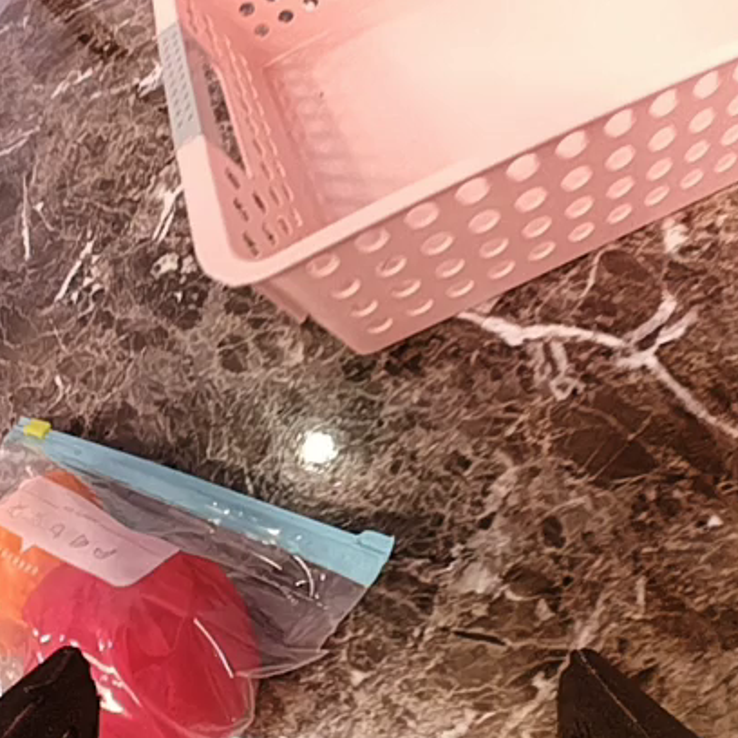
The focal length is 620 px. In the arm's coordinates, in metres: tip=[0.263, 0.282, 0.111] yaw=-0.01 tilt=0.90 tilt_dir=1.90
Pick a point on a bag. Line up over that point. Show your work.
Bag: pixel (194, 590)
Spot straight below the gripper: (455, 651)
Offset right in the picture ≈ -0.066 m
Offset up in the picture ≈ 0.019 m
Picture right, in the arm's axes = (cos(yaw), sin(yaw)) = (cos(-0.01), sin(-0.01)) = (1.000, -0.010)
Picture up, in the arm's axes = (-sin(yaw), cos(yaw)) = (0.010, 1.000)
Move = offset right · picture right + offset up · picture up = -0.066 · (1.000, -0.010) + 0.019 · (0.010, 1.000) = (-0.066, 0.020) m
Goal = tip + move = (0.263, 0.282) + (-0.066, 0.020) = (0.197, 0.302) m
Distance to move = √((-0.066)² + 0.020²) = 0.069 m
Already lined up (within 0.02 m)? 0.069 ≥ 0.02, so no
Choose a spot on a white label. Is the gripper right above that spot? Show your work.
White label: pixel (55, 520)
Spot straight below the gripper: (455, 651)
Offset right in the picture ≈ -0.115 m
Offset up in the picture ≈ 0.040 m
Picture right, in the arm's axes = (cos(yaw), sin(yaw)) = (cos(-0.01), sin(-0.01)) = (1.000, -0.010)
Picture up, in the arm's axes = (-sin(yaw), cos(yaw)) = (0.010, 1.000)
Move = offset right · picture right + offset up · picture up = -0.115 · (1.000, -0.010) + 0.040 · (0.010, 1.000) = (-0.115, 0.041) m
Goal = tip + move = (0.263, 0.282) + (-0.115, 0.041) = (0.148, 0.323) m
Distance to move = √((-0.115)² + 0.041²) = 0.122 m
Lined up (within 0.02 m)? 0.122 ≥ 0.02, so no
